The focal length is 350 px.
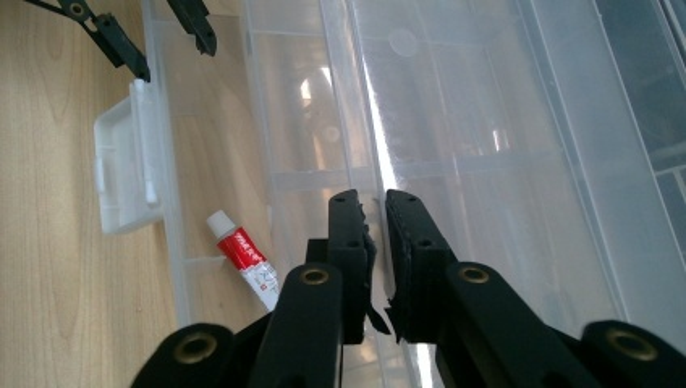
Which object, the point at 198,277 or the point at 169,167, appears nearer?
the point at 169,167

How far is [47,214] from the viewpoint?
223mm

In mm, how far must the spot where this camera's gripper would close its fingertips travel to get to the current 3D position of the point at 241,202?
176

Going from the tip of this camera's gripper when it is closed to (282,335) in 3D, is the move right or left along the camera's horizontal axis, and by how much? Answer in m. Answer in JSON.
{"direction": "left", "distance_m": 0.018}

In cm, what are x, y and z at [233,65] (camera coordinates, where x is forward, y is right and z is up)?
(29.4, -9.1, 10.8)

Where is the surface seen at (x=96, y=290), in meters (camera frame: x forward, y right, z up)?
(0.221, -0.156, -0.061)

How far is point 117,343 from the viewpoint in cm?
21.8

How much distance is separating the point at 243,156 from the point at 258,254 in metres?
0.082

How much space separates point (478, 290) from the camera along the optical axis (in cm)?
6.3

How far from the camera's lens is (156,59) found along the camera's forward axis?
0.573ft

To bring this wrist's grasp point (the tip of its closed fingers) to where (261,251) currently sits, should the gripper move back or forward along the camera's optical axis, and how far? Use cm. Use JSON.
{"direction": "forward", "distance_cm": 15.0}

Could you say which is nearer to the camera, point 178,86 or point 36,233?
point 36,233

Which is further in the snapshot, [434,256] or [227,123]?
[227,123]

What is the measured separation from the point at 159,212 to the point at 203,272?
0.093 meters

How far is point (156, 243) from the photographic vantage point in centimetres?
24.0

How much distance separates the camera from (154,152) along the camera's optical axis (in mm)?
161

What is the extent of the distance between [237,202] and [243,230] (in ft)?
0.102

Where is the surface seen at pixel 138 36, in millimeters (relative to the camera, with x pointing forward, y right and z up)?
(274, -160, 124)

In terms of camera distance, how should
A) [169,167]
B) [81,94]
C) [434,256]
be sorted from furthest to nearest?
[81,94]
[169,167]
[434,256]

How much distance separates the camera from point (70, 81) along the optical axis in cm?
24.8

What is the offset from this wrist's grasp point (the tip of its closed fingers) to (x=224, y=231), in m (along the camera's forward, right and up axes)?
(0.126, -0.089, -0.019)

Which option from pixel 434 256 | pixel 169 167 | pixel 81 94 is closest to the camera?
pixel 434 256

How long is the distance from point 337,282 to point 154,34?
0.176 m

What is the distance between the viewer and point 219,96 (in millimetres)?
282

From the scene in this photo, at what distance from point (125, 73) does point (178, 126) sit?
0.183 feet

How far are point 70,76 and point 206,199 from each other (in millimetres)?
129

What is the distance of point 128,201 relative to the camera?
18.3 cm
